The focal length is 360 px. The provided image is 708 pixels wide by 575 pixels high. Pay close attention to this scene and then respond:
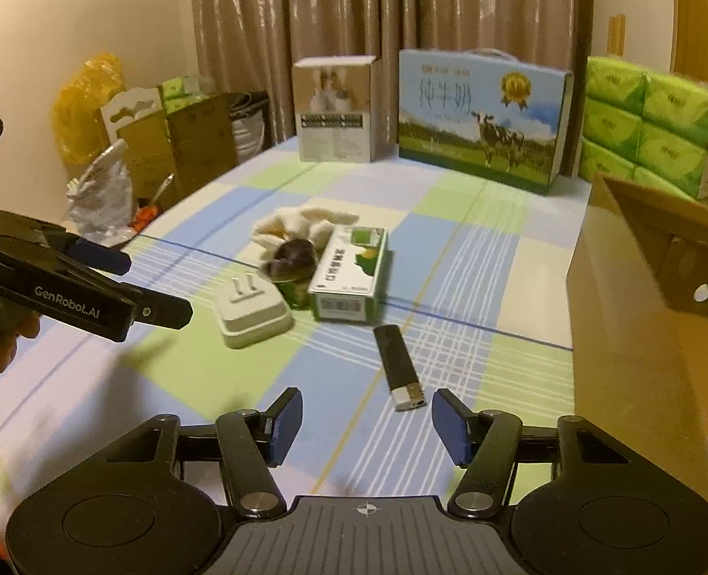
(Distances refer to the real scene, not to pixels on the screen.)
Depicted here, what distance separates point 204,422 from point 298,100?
0.529 meters

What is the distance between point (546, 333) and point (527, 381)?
0.204ft

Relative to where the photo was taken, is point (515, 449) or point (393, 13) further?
point (393, 13)

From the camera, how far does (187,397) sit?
25.6 cm

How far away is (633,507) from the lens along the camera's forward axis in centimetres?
4.2

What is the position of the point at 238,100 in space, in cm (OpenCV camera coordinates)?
(-49.7, -81.0, 138.1)

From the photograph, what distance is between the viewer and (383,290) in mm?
347

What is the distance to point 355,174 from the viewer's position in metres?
0.579

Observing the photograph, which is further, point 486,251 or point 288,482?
point 486,251

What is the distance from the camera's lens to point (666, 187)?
394mm

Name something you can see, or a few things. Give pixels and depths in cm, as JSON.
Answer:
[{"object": "open cardboard box", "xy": [661, 312], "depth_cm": 12.3}, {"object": "lighter", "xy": [399, 366], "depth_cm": 26.6}]

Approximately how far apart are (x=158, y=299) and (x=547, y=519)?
198 mm

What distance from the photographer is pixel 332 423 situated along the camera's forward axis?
23.8 centimetres

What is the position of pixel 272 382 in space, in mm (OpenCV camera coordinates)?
(-62, 72, 268)

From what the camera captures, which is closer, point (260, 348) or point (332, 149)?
point (260, 348)

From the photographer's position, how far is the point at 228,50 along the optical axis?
1.512 meters

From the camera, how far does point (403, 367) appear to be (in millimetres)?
265

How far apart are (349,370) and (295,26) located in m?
1.576
